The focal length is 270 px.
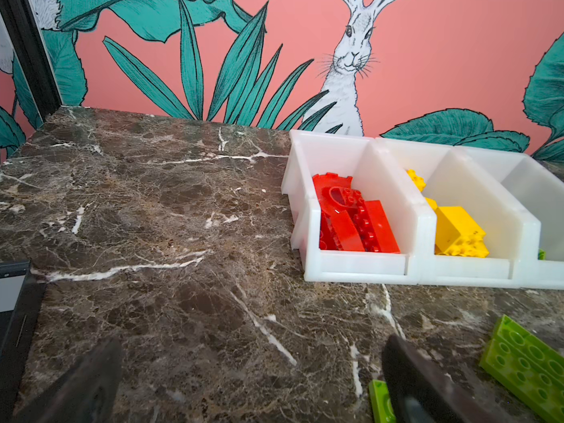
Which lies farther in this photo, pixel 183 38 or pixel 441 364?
pixel 183 38

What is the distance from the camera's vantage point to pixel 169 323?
0.239 m

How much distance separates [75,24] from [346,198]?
49.2 cm

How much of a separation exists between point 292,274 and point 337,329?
0.067 meters

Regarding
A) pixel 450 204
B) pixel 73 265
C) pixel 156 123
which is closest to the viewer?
pixel 73 265

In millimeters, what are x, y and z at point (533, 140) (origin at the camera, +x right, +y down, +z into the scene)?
(544, -149, 661)

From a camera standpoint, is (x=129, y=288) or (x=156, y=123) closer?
(x=129, y=288)

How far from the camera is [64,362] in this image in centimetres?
20.0

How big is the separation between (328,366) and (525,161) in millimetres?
412

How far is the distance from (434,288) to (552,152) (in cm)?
59.8

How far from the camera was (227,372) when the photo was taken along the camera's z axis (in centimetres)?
22.7

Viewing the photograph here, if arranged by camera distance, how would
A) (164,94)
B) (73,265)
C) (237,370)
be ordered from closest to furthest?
(237,370)
(73,265)
(164,94)

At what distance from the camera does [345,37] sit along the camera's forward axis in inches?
18.26

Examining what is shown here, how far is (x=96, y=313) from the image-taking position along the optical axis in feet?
0.750

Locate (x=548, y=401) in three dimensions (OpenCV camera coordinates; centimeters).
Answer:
(22.3, 14.9, 27.0)

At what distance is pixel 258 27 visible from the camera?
0.430m

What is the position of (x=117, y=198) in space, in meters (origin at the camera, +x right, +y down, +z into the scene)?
(-0.208, -0.015, 0.318)

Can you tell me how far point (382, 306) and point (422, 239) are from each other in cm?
7.7

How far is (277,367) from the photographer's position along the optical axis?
240mm

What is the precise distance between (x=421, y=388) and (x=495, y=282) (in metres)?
0.304

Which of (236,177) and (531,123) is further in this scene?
(531,123)

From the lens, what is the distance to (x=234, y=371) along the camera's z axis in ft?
0.751

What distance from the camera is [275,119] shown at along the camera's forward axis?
0.541 meters
